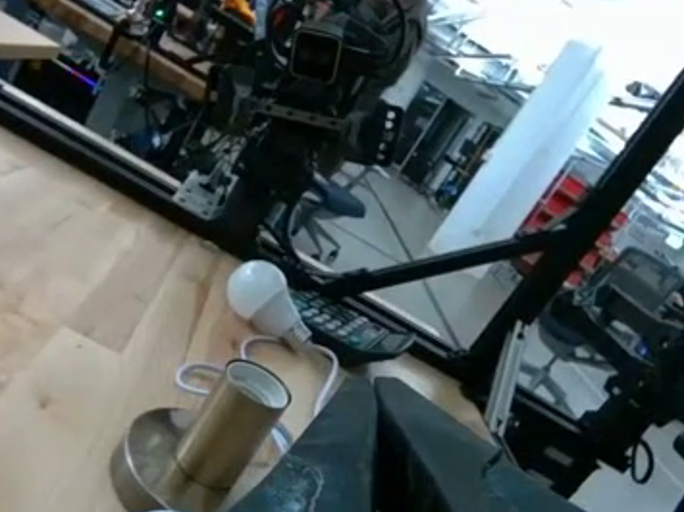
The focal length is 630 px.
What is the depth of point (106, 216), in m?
0.644
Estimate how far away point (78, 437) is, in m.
0.348
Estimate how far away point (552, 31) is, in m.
5.090
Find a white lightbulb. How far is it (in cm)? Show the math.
Location: (261, 301)
Opposite edges: (244, 263), (277, 335)
Apparent span = sqrt((277 - 244)^2 + (335 - 263)^2) = 79 px
Actual span ≈ 7.8 cm
Depth = focal length * actual span / apparent span = 630 * 7.8 / 79 = 62.2 cm
